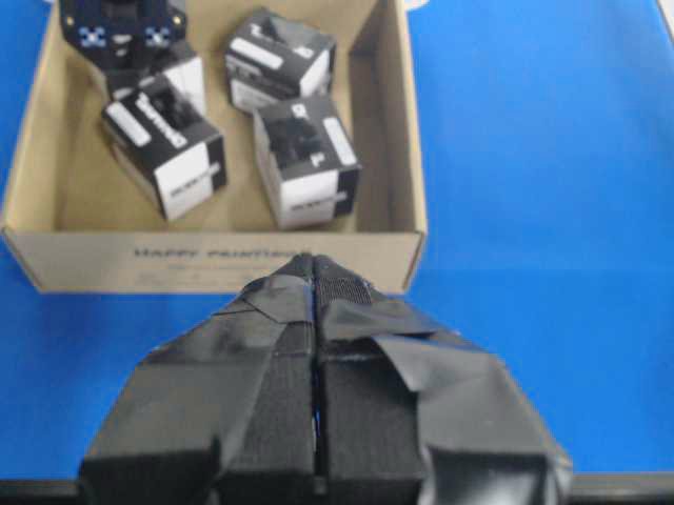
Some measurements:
Q1. Is there a cardboard box in this image? (Y/N)
A1. Y.

Q2. Does the gap between the lens and the blue tabletop @ column 548, row 158 exceed 24 cm? (Y/N)
Write "None" for anything that's not in the picture.
A2. Y.

Q3. In this picture, how far from the camera is pixel column 563, row 236? Answer in centimeters. Roughly is fine. Answer in a sentence.
A3. That's 44 cm.

